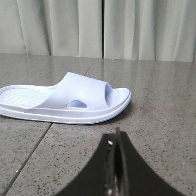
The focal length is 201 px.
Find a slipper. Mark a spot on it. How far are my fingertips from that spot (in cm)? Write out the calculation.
Where the fingertips would meet: at (116, 148), depth ~ 11.7 cm
Slipper: at (63, 104), depth ~ 31.1 cm
Forward = object depth - fingertip depth = 31.1 - 11.7 = 19.4 cm
Right of the fingertips ~ -7.6 cm
Down from the fingertips ~ -1.5 cm
Total distance = sqrt(forward**2 + right**2 + down**2) = sqrt(19.4**2 + (-7.6)**2 + (-1.5)**2) = 20.9 cm
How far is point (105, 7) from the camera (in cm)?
68.1
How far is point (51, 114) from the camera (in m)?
0.32
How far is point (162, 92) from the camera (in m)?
0.45
